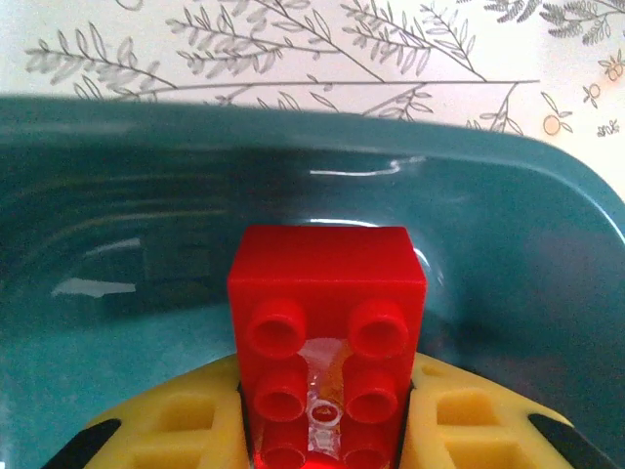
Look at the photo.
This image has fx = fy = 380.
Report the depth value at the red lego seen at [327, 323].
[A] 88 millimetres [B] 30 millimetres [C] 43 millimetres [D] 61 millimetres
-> [D] 61 millimetres
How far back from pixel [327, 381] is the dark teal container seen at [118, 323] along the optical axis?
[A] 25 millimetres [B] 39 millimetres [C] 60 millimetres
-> [B] 39 millimetres
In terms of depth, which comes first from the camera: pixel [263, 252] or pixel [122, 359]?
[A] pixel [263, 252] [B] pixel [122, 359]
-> [A] pixel [263, 252]
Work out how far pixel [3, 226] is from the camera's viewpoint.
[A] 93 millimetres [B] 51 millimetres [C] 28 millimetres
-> [A] 93 millimetres
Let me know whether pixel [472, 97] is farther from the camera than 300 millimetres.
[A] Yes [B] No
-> [B] No
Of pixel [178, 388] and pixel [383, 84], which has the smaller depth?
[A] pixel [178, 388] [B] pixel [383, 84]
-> [A] pixel [178, 388]
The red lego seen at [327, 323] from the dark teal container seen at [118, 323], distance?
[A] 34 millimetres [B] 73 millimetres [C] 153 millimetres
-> [B] 73 millimetres
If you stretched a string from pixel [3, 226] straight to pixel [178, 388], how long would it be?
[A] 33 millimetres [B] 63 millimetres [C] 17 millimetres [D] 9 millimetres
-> [B] 63 millimetres
